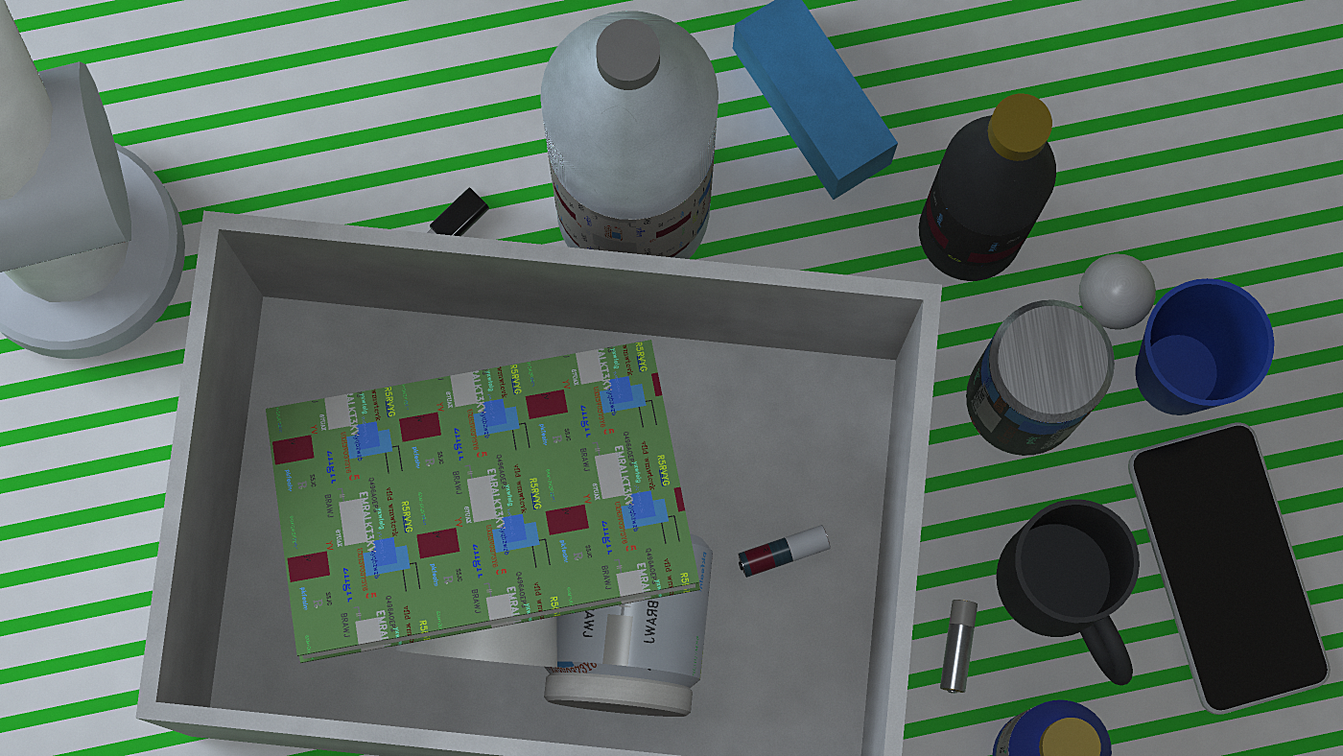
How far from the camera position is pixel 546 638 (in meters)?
1.478

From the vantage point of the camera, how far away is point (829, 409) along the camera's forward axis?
1.606 m

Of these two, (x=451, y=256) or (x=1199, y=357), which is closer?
(x=451, y=256)

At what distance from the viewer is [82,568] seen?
1590 mm

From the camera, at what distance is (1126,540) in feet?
4.978

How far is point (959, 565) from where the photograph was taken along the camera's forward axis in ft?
5.227

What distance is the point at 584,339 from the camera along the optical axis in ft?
5.289

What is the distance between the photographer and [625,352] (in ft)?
4.872

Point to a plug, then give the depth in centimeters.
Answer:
[459, 215], 161.7 centimeters

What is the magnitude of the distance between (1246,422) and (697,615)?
1.115 feet

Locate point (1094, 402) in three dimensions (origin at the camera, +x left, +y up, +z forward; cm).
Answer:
(-22.2, -1.3, 148.8)

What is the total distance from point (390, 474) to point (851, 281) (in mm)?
256

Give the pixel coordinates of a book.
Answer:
[479,501]

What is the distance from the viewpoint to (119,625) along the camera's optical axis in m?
1.585

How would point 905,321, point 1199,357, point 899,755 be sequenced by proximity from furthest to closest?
1. point 1199,357
2. point 905,321
3. point 899,755

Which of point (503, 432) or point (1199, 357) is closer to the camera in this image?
point (503, 432)

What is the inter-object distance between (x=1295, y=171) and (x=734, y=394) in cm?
35.0

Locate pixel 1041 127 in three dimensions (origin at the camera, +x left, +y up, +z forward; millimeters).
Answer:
(-183, 124, 1400)

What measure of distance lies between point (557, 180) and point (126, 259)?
27.1cm
